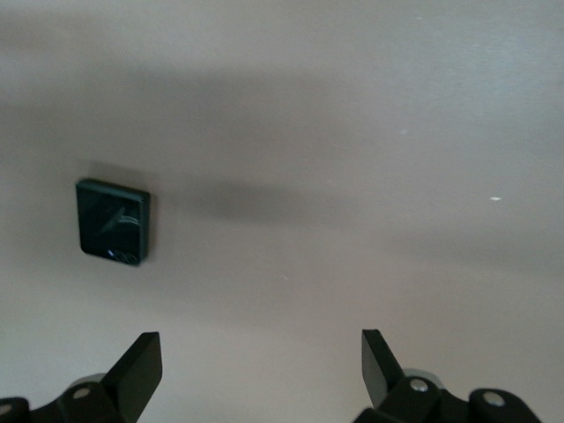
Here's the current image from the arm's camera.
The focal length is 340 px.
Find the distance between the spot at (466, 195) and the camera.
That's 29.3cm.
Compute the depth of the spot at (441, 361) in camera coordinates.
I'd say 36.1cm.
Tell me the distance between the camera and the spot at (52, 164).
Maybe 34.6cm.
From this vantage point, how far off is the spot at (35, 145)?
Depth: 34.0cm.
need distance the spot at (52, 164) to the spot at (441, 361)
About 45.6cm.
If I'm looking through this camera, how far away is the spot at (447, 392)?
Roughly 10.7cm from the viewpoint.
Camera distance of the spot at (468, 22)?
Estimated at 24.8cm.
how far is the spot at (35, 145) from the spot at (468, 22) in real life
roughly 40.3cm
